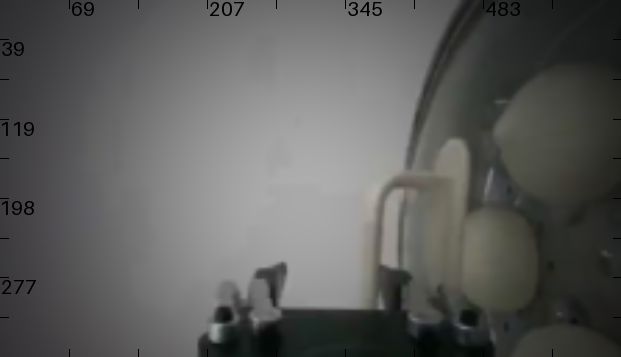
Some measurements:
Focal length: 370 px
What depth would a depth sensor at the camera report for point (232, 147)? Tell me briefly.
Approximately 20.8 inches.
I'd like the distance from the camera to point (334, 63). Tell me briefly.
Maybe 21.2 inches.
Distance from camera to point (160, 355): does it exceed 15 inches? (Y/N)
Y.
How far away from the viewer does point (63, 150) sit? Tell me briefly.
Around 20.2 inches.
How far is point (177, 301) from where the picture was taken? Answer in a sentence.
It's roughly 20.7 inches from the lens.
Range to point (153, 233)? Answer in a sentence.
It's roughly 20.6 inches from the lens.
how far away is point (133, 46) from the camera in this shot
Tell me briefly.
20.4 inches from the camera.
